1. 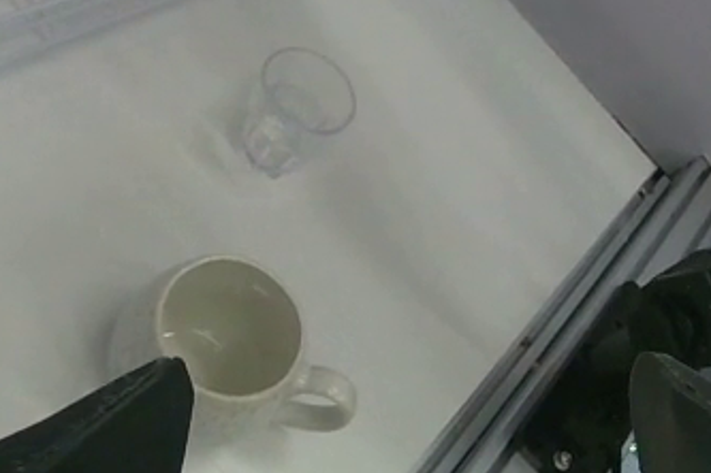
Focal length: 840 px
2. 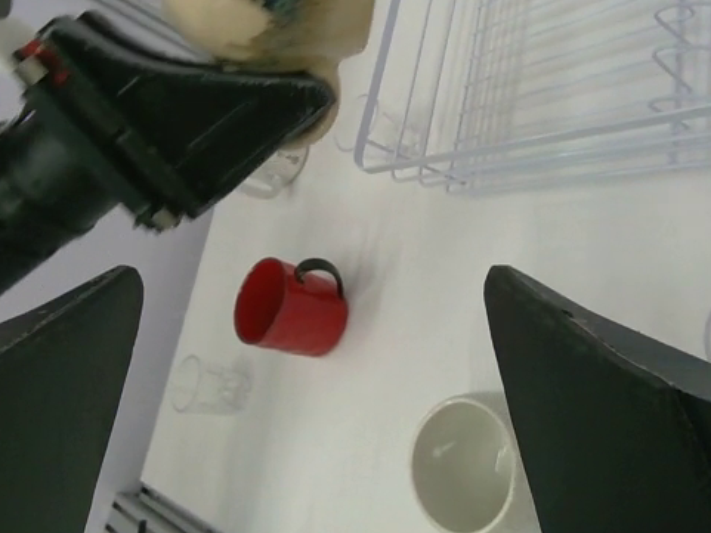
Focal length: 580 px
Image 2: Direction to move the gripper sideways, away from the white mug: left.
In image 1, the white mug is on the left.
